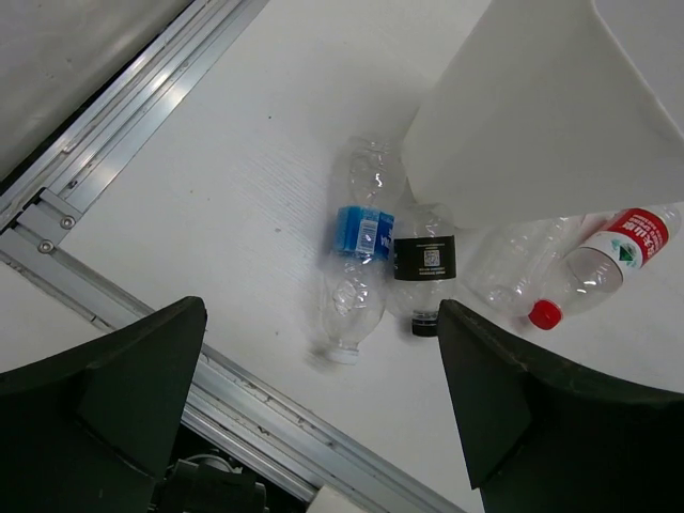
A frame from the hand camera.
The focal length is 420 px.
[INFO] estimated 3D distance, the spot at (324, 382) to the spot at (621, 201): 30.0 centimeters
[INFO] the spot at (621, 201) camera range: 28.1 centimeters
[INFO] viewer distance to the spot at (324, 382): 42.8 centimeters
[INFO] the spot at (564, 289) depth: 51.3 centimeters
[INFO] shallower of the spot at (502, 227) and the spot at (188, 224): the spot at (188, 224)
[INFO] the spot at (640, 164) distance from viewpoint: 23.1 centimeters
